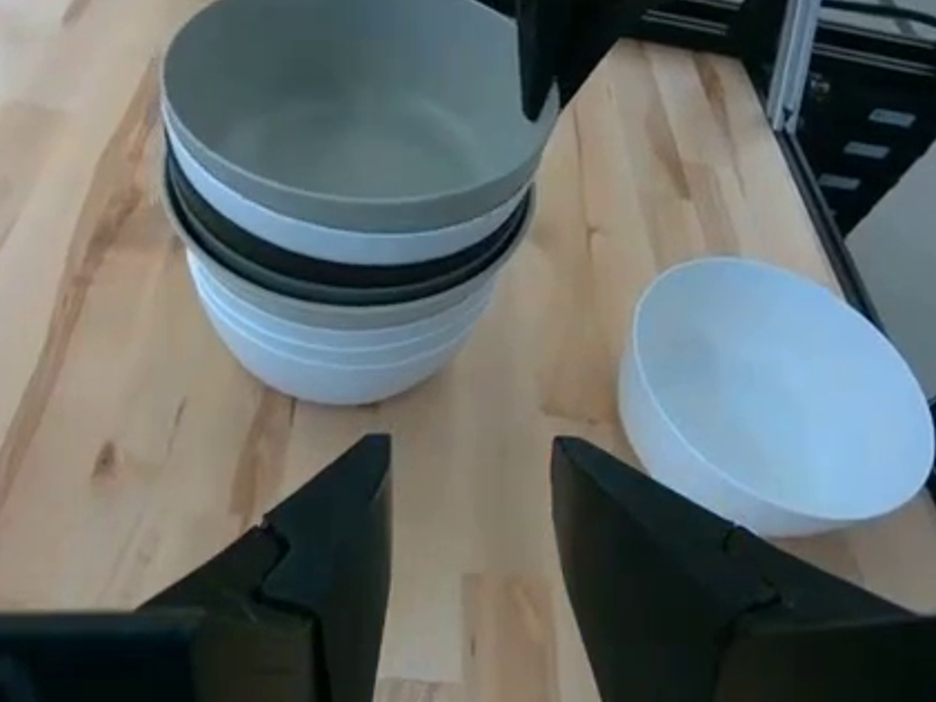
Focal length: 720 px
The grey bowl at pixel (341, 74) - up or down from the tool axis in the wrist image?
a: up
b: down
a: up
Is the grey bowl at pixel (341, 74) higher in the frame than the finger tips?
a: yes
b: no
a: yes
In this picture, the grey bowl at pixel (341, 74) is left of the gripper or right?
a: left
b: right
a: left
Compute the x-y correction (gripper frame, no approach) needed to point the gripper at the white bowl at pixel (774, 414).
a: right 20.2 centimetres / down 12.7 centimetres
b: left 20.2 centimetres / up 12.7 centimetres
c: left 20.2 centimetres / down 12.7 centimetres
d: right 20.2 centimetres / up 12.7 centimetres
a: right 20.2 centimetres / down 12.7 centimetres
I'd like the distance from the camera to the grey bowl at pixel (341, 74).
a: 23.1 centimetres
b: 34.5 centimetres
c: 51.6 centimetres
b: 34.5 centimetres
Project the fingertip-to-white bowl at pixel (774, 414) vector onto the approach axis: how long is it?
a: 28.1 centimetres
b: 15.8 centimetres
a: 28.1 centimetres
